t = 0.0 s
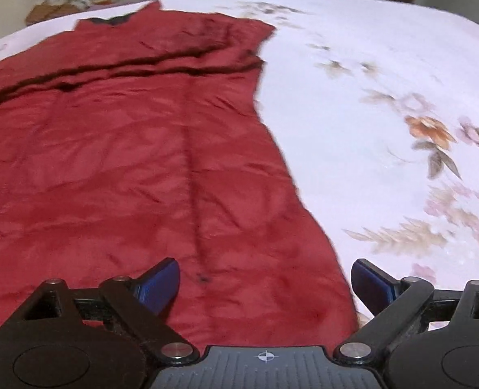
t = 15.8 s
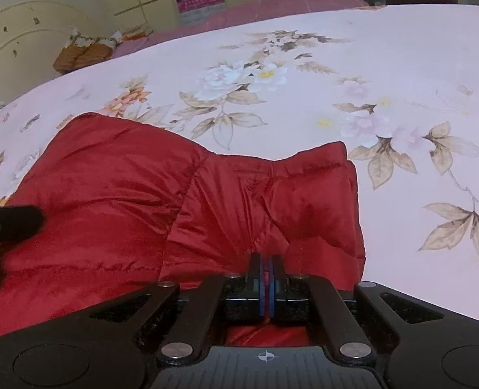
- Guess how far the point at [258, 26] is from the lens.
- 20 inches
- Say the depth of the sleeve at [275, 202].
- 6 inches
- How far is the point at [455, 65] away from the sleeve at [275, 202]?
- 12 inches
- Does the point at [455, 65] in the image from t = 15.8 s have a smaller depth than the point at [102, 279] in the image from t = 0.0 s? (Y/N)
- N
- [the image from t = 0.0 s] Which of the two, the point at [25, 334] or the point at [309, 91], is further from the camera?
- the point at [309, 91]
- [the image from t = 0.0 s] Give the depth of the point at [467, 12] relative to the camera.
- 67 inches
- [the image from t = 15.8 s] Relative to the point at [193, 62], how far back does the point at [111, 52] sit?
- 47 inches
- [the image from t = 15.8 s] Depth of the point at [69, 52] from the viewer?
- 60 inches
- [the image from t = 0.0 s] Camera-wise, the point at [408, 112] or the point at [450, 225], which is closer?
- the point at [450, 225]
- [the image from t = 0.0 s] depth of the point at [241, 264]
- 7 inches
